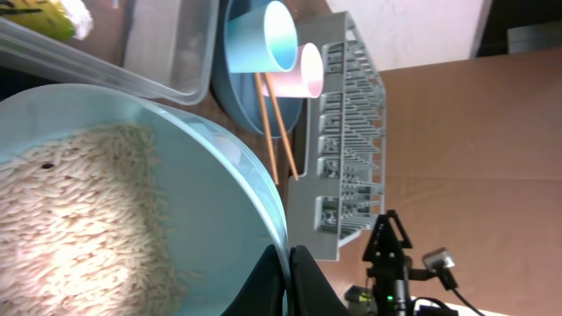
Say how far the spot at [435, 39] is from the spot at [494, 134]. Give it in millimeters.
363mm

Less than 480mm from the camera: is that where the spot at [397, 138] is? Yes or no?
No

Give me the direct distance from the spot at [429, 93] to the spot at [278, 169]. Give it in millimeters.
793mm

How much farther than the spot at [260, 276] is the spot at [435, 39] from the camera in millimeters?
801mm

